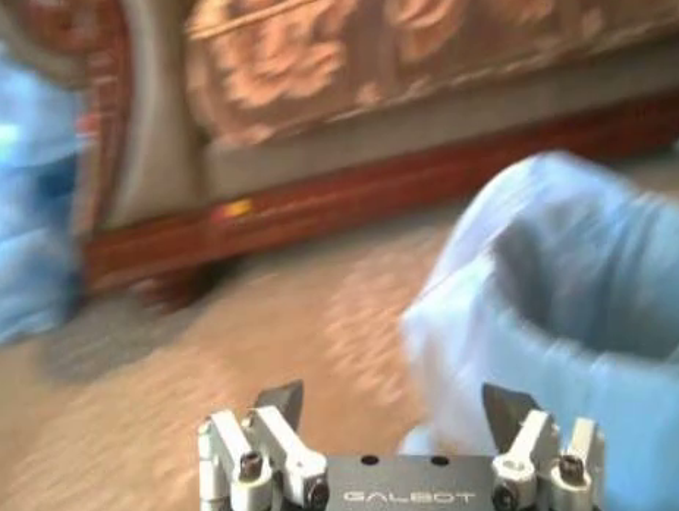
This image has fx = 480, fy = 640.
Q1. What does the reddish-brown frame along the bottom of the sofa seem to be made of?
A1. Polished wood

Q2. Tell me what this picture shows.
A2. A slightly blurry view past your gripper shows a bin lined with a light blue bag on a carpet, in front of an ornate sofa with a reddish-brown wooden frame.

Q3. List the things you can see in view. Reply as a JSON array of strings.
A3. ["sofa", "bin with a light blue bag", "blue plastic-looking item at the left edge", "patterned carpet", "gripper"]

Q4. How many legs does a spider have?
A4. A spider has eight legs.

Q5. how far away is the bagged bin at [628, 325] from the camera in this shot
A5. 44.1 centimeters

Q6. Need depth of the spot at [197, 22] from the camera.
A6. 78.2 centimeters

